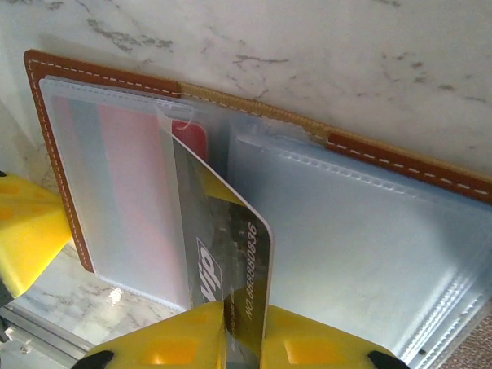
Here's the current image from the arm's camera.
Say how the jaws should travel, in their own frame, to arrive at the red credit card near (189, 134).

Left by 1.4 centimeters, up by 5.1 centimeters, forward by 1.5 centimeters.

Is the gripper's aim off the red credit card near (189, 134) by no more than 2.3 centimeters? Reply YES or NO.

NO.

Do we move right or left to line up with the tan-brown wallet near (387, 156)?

Right.

